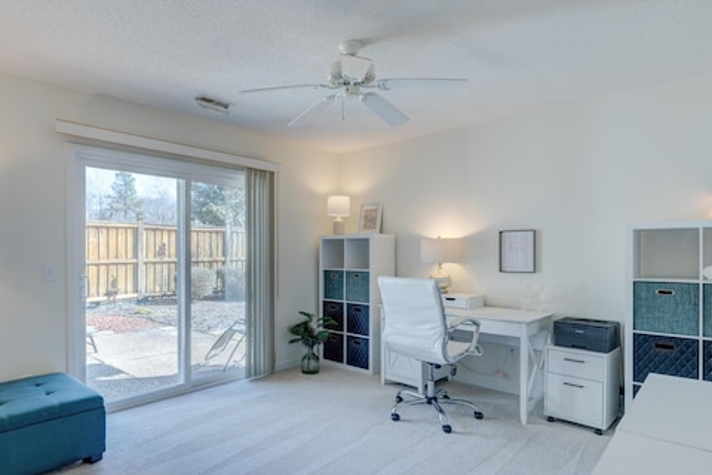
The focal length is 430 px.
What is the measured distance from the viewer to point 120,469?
7.68 feet

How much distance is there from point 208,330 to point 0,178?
1965 mm

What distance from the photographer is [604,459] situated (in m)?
1.04

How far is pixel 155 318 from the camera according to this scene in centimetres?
350

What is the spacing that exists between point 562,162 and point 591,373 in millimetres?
1669

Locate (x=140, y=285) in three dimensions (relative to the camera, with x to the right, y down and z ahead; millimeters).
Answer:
(-1758, 394, 3404)

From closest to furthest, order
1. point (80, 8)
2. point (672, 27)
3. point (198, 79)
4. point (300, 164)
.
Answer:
point (80, 8) → point (672, 27) → point (198, 79) → point (300, 164)

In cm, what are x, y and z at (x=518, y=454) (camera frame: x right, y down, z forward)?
(99, 133, 266)

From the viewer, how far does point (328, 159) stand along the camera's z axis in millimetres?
5096

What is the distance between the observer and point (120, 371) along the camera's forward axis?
329cm

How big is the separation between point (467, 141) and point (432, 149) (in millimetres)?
377

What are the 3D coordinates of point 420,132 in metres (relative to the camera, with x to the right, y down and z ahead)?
(0.63, -1.03, 4.42)

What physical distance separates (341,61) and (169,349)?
2.75 m

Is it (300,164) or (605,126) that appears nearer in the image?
(605,126)

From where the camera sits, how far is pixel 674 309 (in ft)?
9.25

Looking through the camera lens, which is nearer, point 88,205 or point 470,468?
point 470,468

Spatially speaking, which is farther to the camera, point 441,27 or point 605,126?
point 605,126

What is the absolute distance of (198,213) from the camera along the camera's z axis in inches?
152

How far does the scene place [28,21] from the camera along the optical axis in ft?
7.10

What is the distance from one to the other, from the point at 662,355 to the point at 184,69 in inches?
140

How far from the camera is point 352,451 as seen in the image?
2.64 meters

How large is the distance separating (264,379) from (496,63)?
3291 millimetres

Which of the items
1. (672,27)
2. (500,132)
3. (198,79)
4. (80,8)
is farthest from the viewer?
(500,132)
